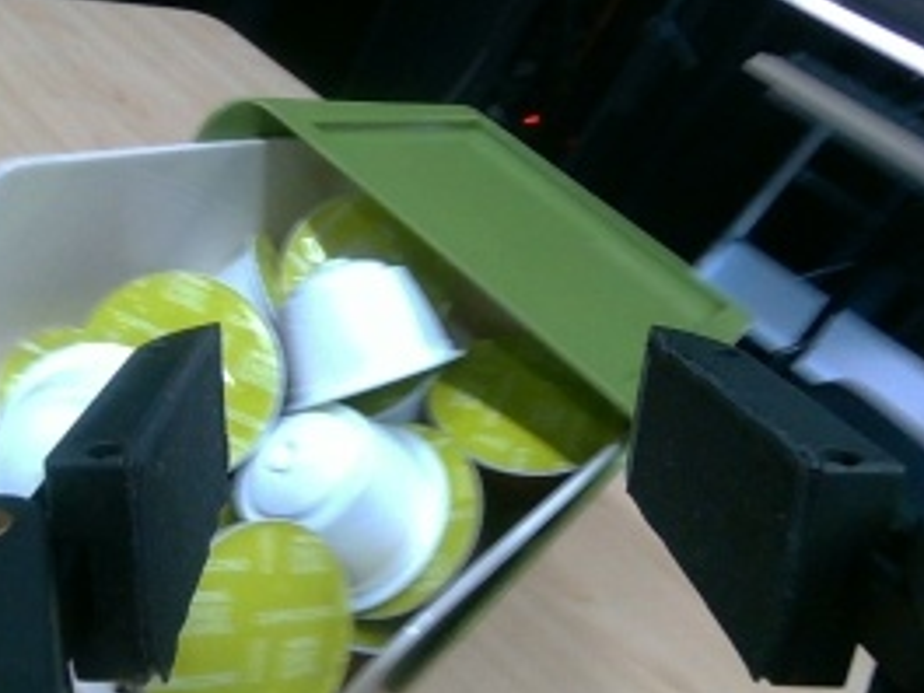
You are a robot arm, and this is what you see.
(1) i wonder if the capsule is wider than 20 millimetres
Solution: Yes
(2) So how far away from us is the capsule in this picture (mm)?
Solution: Estimated at 192 millimetres.
(3) camera to the lid distance pls
Use mm.
Solution: 229 millimetres or so.
(4) How far is the capsule at column 351, row 323 located from the lid at column 491, row 225 (mm)?
Solution: I get 64 millimetres.
